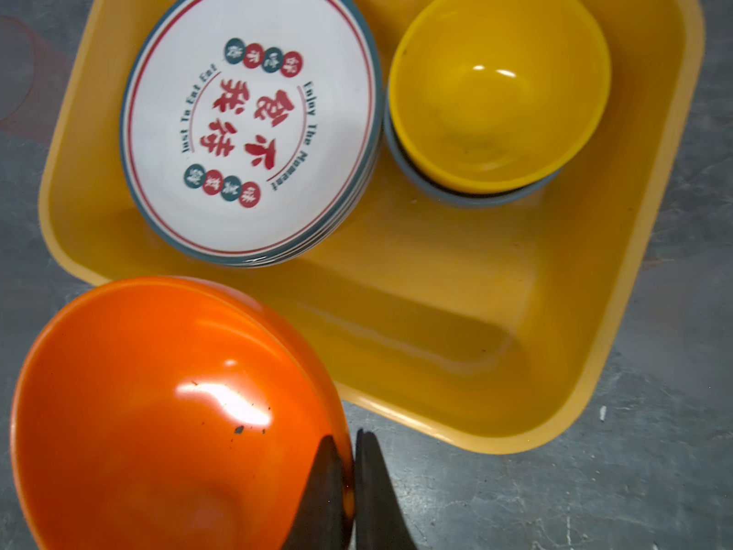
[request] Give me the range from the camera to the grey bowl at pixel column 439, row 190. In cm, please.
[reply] 18.6 centimeters
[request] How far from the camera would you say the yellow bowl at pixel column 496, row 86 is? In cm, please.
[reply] 19.8 centimeters
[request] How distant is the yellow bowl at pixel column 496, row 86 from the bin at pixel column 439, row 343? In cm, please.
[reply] 16.1 centimeters
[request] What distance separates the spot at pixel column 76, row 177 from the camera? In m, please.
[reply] 0.207 meters
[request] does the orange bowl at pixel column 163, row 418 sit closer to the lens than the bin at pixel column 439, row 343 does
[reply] yep
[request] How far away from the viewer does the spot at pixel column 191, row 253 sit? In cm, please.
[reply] 20.7 centimeters
